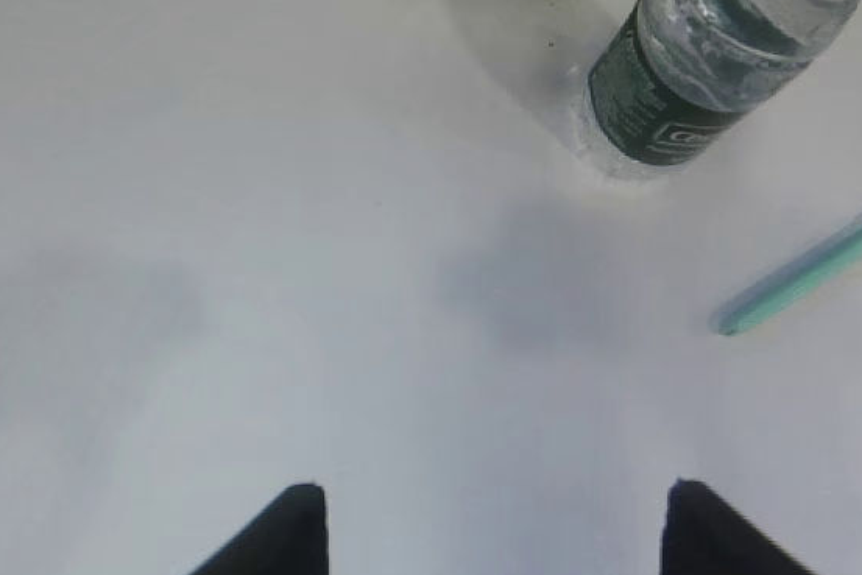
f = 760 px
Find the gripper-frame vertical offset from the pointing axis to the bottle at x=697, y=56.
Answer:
7 cm up
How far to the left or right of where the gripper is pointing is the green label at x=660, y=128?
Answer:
6 cm right
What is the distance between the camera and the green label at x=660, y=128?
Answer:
29 cm
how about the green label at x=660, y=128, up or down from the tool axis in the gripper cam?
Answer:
Up
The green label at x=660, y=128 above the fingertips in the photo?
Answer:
Yes
